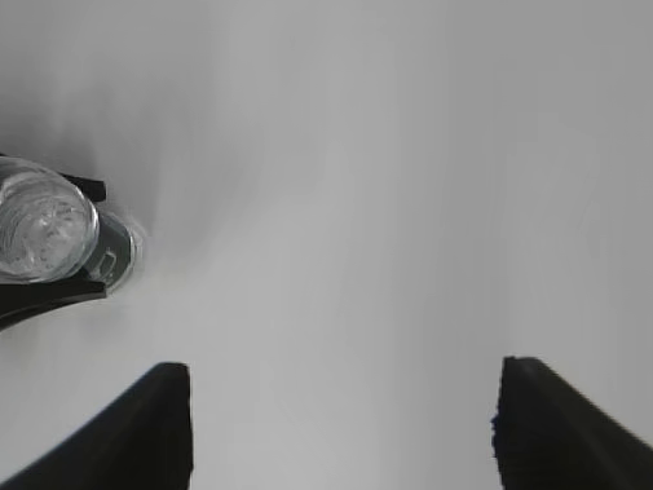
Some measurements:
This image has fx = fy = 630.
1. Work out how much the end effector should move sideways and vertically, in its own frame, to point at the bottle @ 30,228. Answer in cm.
14.9 left, 3.3 down
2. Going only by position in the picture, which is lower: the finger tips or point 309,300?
the finger tips
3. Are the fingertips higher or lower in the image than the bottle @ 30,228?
lower
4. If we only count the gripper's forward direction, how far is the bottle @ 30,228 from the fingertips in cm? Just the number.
19.2
